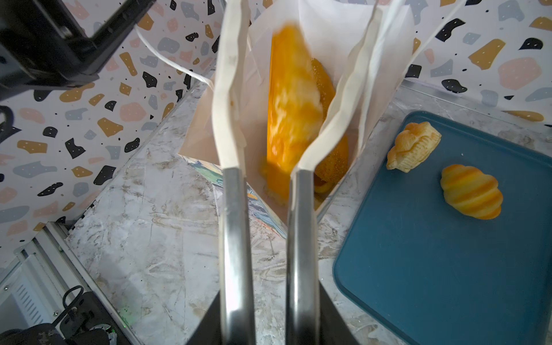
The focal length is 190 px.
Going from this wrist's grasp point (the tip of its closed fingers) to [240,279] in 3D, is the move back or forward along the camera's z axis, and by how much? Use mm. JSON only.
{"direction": "back", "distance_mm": 36}

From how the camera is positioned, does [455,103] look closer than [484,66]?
No

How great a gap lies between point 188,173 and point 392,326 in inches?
18.41

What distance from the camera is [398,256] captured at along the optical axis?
0.325m

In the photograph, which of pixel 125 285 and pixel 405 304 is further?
pixel 125 285

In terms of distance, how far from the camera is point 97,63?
136 mm

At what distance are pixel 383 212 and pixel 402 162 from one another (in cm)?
9.0

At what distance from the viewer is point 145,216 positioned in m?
0.434

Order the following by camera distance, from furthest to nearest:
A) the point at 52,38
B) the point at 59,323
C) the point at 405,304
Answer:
the point at 59,323 → the point at 405,304 → the point at 52,38

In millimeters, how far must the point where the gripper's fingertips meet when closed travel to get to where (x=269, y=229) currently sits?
292

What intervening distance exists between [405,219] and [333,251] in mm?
138

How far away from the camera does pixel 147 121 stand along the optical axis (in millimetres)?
558

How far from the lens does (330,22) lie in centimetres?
20.5

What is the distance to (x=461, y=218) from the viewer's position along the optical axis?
330 millimetres

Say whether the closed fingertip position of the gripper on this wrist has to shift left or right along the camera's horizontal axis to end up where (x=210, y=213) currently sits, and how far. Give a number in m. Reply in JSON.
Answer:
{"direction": "left", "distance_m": 0.129}

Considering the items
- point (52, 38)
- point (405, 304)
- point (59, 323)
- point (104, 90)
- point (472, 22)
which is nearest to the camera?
point (52, 38)

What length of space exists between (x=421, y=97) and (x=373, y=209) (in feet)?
0.907

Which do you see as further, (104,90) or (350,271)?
(104,90)

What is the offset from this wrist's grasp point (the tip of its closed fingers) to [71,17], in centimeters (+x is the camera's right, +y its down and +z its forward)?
(-13.1, -14.5, 3.3)

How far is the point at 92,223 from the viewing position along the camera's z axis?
17.67 inches

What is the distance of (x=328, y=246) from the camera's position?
353mm

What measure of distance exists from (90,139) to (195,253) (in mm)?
373

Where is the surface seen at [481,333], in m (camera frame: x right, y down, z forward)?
(0.301, 0.217, 0.277)

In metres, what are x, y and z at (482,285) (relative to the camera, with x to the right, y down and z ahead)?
(0.322, 0.164, 0.295)

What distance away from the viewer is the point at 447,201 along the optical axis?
334 mm

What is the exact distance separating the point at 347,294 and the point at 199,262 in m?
0.273

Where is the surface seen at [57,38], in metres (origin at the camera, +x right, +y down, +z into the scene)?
(-0.132, -0.076, 0.119)
